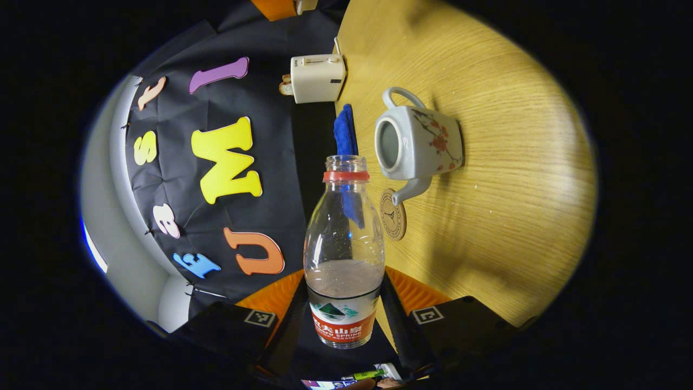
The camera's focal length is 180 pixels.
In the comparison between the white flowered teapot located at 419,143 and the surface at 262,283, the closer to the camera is the white flowered teapot located at 419,143.
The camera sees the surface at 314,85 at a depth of 16.6 in.
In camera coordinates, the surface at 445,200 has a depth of 5.5 in.
